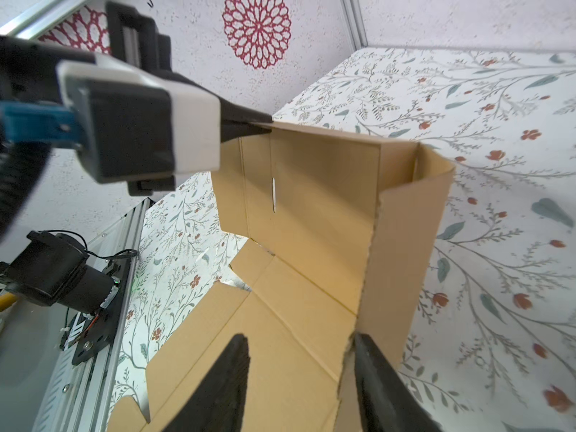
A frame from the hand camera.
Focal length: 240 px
- the spot at x=477, y=81 vs the spot at x=22, y=324, which is further away
- the spot at x=22, y=324
- Say which is more distant from the camera: the spot at x=539, y=295 or the spot at x=366, y=15.
- the spot at x=366, y=15
- What's the camera's distance to the spot at x=228, y=318? Roughly is fine.
- 11 in
- Please identify which of the spot at x=424, y=48 and the spot at x=434, y=328 is nearest the camera.
- the spot at x=434, y=328
